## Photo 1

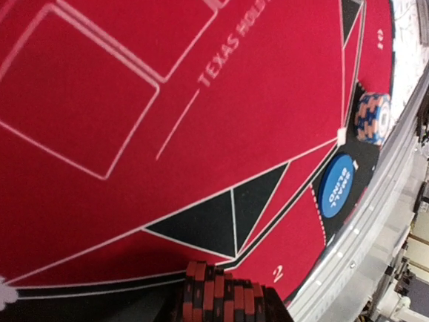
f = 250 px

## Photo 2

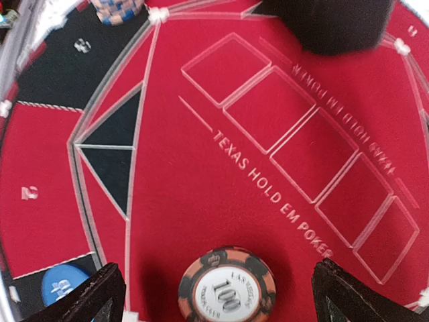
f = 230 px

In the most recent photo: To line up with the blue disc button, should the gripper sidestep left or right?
left
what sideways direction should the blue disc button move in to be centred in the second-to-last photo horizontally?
left
